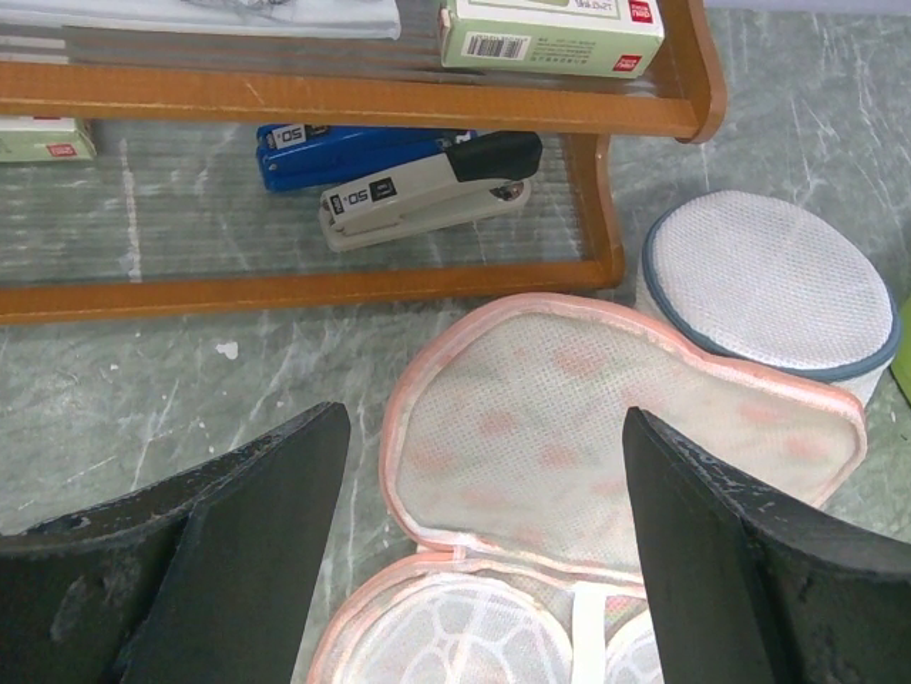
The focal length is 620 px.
The depth of the wooden rack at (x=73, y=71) is 24.2 cm.
The sideways correction needed to align the end effector with the laundry bag at (x=756, y=278) is 16.2 cm to the right.
Compared with the jaws, the wooden rack is off to the left.
The straight-line distance between the gripper tips and the stapler at (x=463, y=185) is 27.6 cm.
From the viewpoint of this photo, the laundry bag at (x=756, y=278) is 39.2 cm away.
